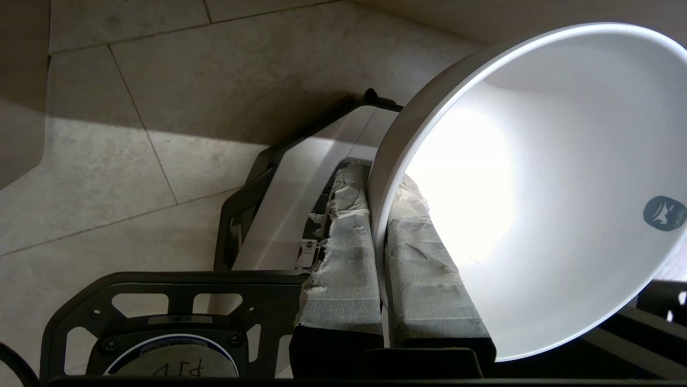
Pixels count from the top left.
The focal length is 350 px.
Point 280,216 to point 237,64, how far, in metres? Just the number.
0.333
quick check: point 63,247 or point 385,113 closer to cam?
point 385,113
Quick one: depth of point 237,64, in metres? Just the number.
0.695
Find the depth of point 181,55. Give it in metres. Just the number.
0.658
